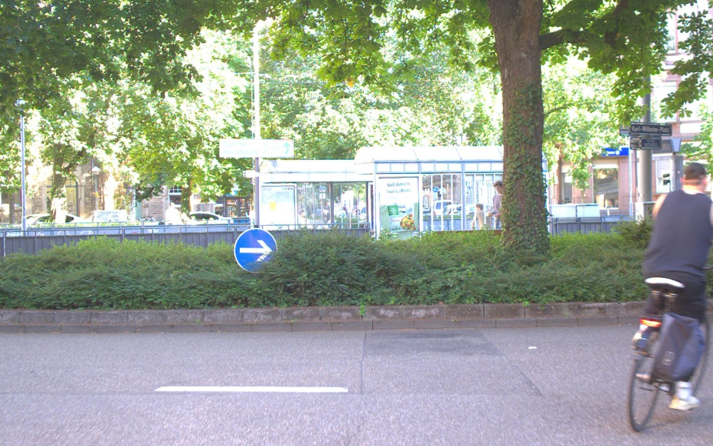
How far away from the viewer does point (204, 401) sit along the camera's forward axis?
33.6ft

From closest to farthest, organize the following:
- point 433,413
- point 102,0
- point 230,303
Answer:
1. point 433,413
2. point 230,303
3. point 102,0

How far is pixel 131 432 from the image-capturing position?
29.2 ft

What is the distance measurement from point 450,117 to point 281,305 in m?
41.2

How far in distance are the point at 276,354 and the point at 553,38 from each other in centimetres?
854

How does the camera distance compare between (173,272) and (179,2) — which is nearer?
(173,272)

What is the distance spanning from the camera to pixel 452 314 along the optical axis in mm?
16946

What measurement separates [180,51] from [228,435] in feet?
47.9

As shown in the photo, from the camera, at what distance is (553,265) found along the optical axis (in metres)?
18.2

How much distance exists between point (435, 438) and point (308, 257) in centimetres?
905

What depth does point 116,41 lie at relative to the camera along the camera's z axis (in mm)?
22389

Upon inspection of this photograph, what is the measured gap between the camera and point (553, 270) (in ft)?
59.0

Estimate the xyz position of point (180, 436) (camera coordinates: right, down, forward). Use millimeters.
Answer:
(-1137, 1369, 8713)

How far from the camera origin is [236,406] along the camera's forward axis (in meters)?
9.91

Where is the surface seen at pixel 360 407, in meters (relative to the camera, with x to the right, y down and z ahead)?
(0.03, 1.33, 9.78)

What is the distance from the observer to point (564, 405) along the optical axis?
386 inches

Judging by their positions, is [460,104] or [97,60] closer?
[97,60]

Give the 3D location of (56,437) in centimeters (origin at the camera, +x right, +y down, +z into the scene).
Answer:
(-197, 140, 886)

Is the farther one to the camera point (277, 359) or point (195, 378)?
point (277, 359)

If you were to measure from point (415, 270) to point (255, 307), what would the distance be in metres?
2.13

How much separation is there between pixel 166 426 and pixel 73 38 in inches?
581

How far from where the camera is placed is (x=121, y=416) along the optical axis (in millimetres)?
9537

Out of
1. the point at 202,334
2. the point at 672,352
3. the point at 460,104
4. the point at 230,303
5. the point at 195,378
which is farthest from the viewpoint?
the point at 460,104
